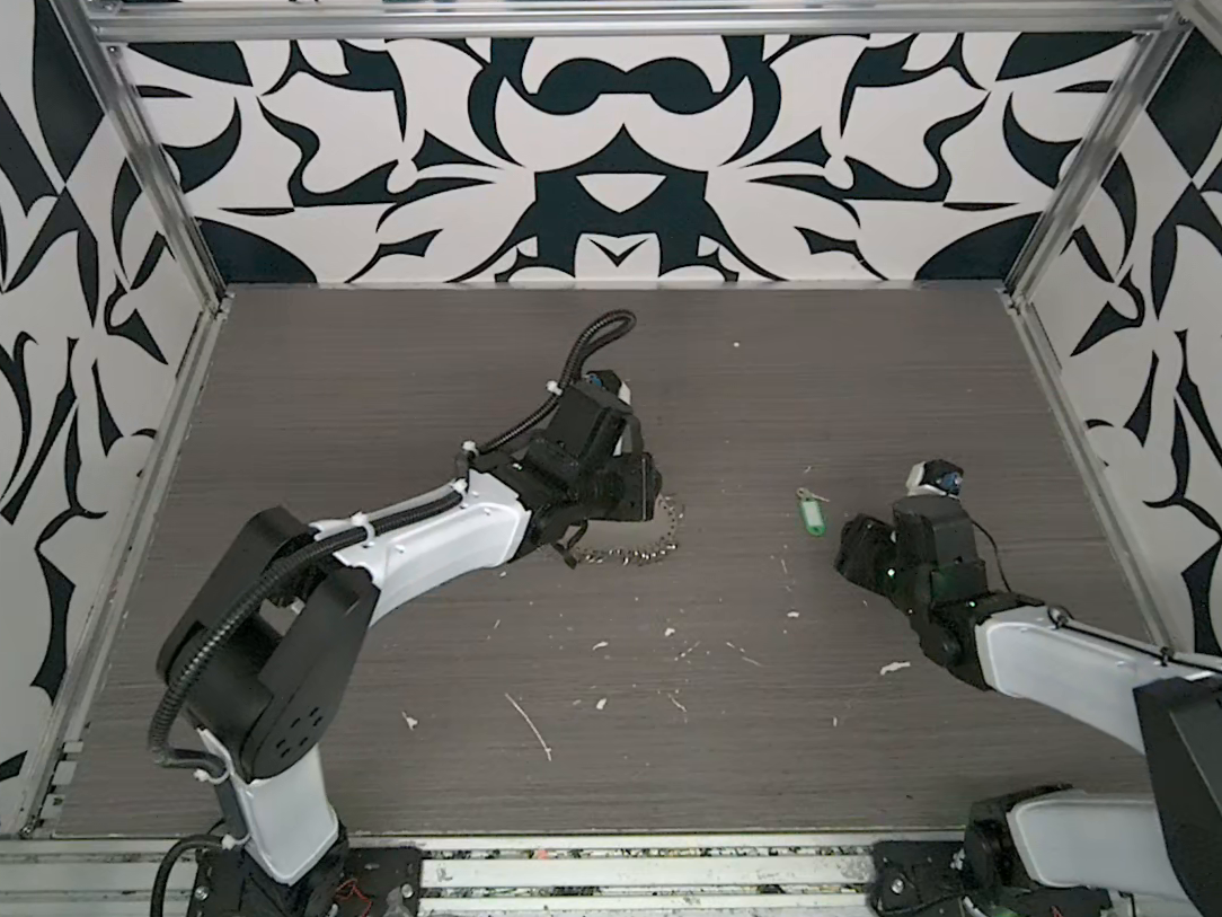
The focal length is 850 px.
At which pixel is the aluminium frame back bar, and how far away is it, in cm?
(98, 19), 94.9 cm
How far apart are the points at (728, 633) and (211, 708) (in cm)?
57.7
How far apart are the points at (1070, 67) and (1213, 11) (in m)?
0.16
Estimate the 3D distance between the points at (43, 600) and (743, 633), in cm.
74.8
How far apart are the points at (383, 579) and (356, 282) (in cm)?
83.9
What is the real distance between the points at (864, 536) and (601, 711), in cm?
31.7
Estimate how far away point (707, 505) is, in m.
1.00
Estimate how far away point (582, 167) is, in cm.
114.4
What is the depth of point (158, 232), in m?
1.16
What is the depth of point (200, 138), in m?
1.08
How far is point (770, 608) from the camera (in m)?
0.93
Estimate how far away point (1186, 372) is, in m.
0.95
